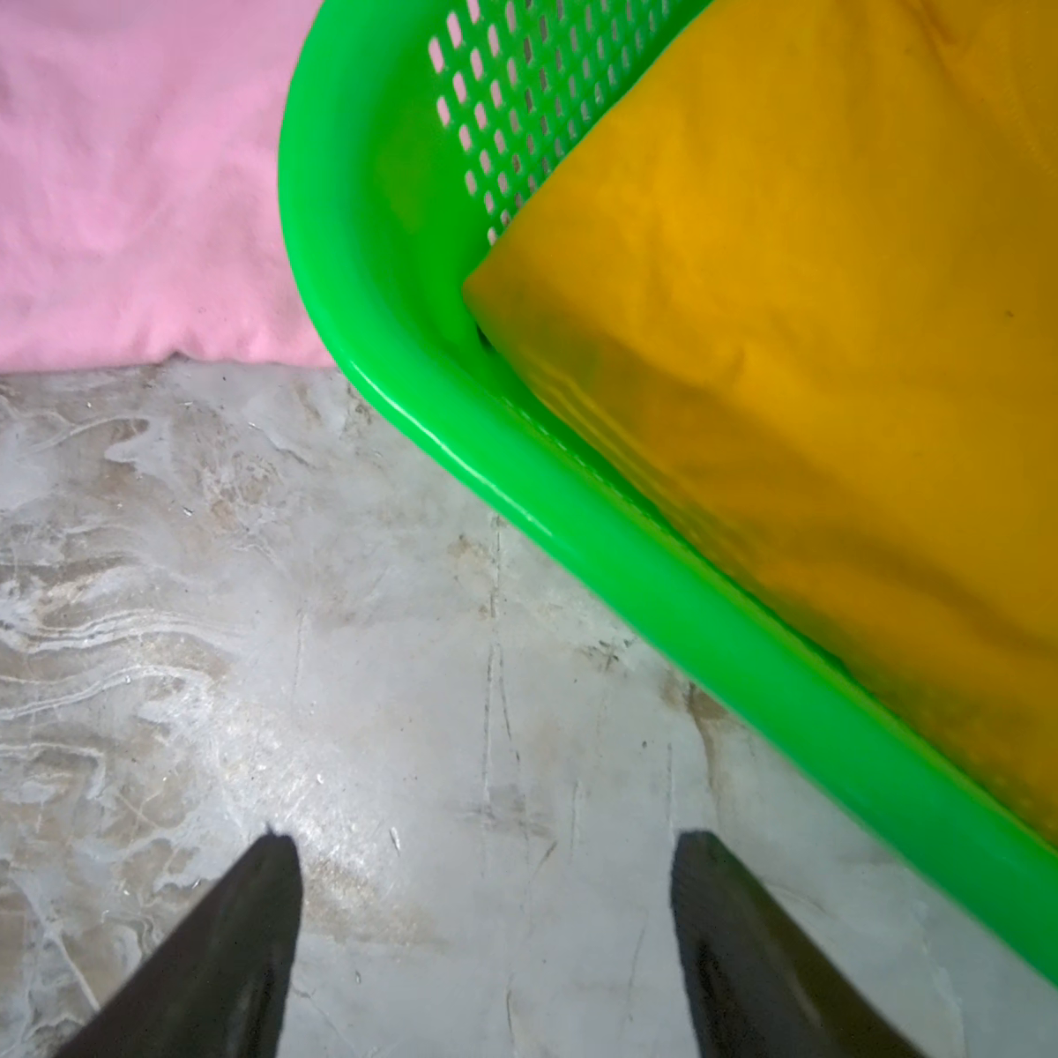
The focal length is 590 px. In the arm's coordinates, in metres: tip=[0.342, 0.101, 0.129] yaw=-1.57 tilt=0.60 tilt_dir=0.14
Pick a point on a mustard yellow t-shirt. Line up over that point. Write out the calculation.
Mustard yellow t-shirt: pixel (921, 284)
Going straight down, the gripper lands at: (523, 724)
Gap right in the image ≈ 0.121 m
Gap up in the image ≈ 0.130 m
Image right, in the arm's axes = (cos(yaw), sin(yaw)) = (cos(-1.57), sin(-1.57)) = (0.001, -1.000)
Image up, in the arm's axes = (-sin(yaw), cos(yaw)) = (1.000, 0.001)
Move = gap right × image right + gap up × image up = 0.121 × (0.001, -1.000) + 0.130 × (1.000, 0.001) = (0.130, -0.121) m
Target = tip + move = (0.342, 0.101) + (0.130, -0.121) = (0.472, -0.020) m
Length of the move = √(0.130² + (-0.121)²) = 0.178 m
Lined up to begin with (within 0.02 m)? 0.178 ≥ 0.02, so no
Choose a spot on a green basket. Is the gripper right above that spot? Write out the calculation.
Green basket: pixel (445, 97)
Going straight down, the gripper lands at: (523, 724)
Gap right in the image ≈ -0.017 m
Gap up in the image ≈ 0.156 m
Image right, in the arm's axes = (cos(yaw), sin(yaw)) = (cos(-1.57), sin(-1.57)) = (0.001, -1.000)
Image up, in the arm's axes = (-sin(yaw), cos(yaw)) = (1.000, 0.001)
Move = gap right × image right + gap up × image up = -0.017 × (0.001, -1.000) + 0.156 × (1.000, 0.001) = (0.156, 0.017) m
Target = tip + move = (0.342, 0.101) + (0.156, 0.017) = (0.498, 0.118) m
Length of the move = √(0.156² + 0.017²) = 0.157 m
Lined up (within 0.02 m)? 0.157 ≥ 0.02, so no
